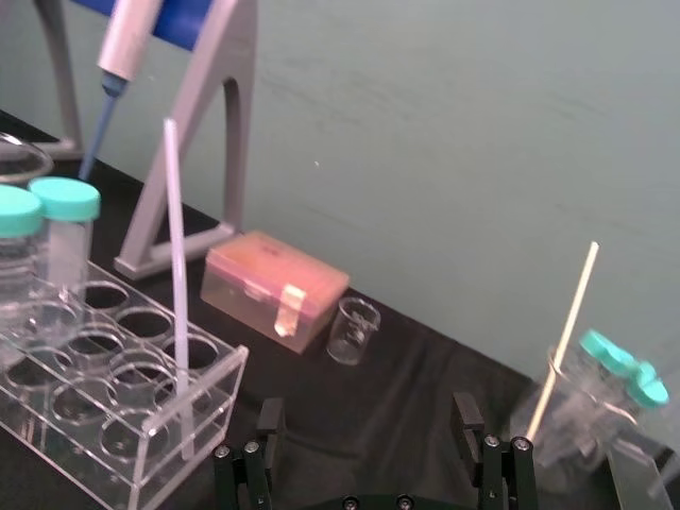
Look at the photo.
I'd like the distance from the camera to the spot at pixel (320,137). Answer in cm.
77.0 cm
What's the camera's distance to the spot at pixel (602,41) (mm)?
585 mm
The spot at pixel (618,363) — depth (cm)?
29.8 cm
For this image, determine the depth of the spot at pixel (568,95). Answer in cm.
61.7 cm
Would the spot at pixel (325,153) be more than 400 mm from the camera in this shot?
Yes
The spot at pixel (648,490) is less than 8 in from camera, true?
No
